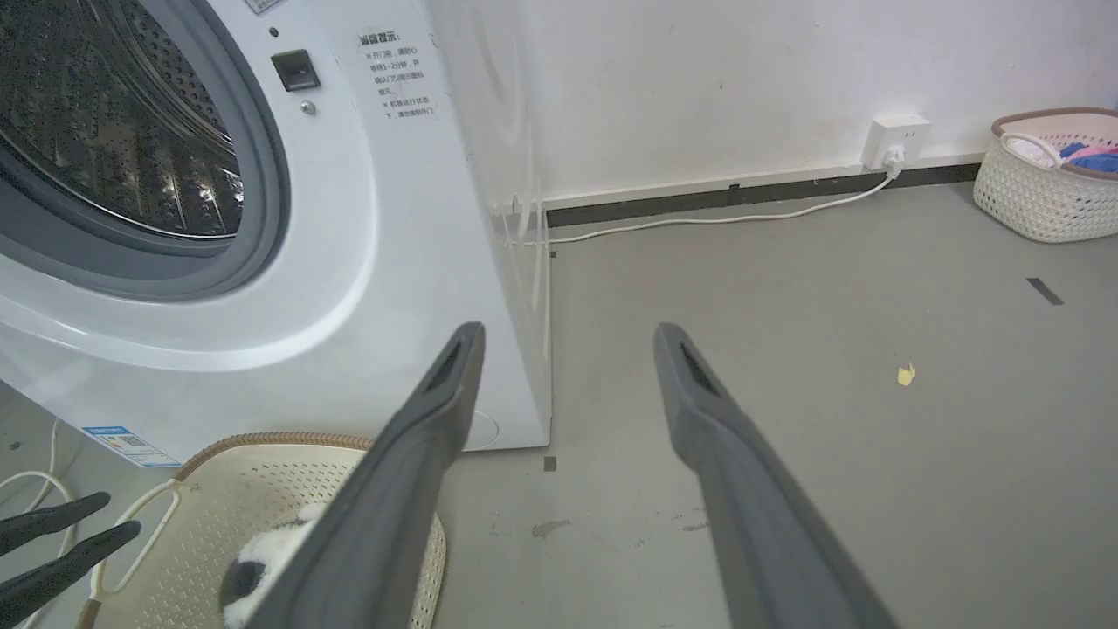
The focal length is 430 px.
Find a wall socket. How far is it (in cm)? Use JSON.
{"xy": [894, 129], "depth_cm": 76.6}
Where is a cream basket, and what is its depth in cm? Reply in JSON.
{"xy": [238, 490], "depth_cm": 49.2}
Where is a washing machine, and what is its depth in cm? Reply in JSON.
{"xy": [273, 212], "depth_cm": 32.6}
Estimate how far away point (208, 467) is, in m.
0.46
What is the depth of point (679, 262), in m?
0.81
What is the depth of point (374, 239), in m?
0.32
